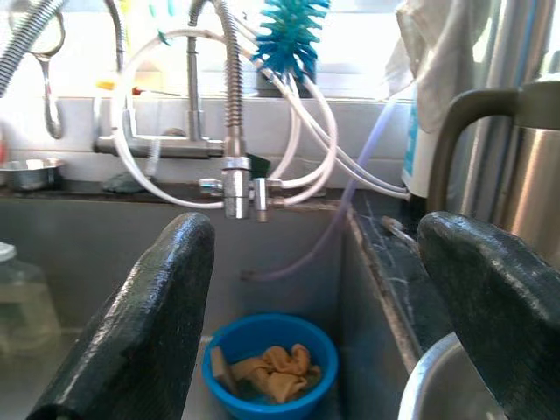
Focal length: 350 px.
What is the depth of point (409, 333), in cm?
21.0
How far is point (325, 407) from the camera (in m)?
0.406
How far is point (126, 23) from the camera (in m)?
0.430
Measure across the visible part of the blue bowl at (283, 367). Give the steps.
Actual size ≈ 16.2 cm
Opposite edges: (202, 367), (338, 367)
Size in pixels = 338 - 202 = 136 px
